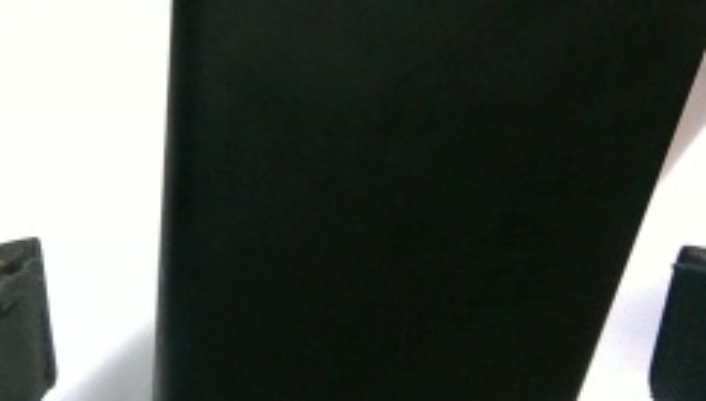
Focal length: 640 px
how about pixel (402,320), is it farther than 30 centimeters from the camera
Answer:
No.
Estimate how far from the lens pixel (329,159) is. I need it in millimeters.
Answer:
99 millimeters.
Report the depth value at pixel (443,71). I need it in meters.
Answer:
0.100 meters.
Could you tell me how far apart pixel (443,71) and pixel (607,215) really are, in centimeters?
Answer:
4.3 centimeters.
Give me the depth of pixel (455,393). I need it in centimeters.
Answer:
12.3 centimeters.
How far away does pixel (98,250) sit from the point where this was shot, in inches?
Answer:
10.0 inches.
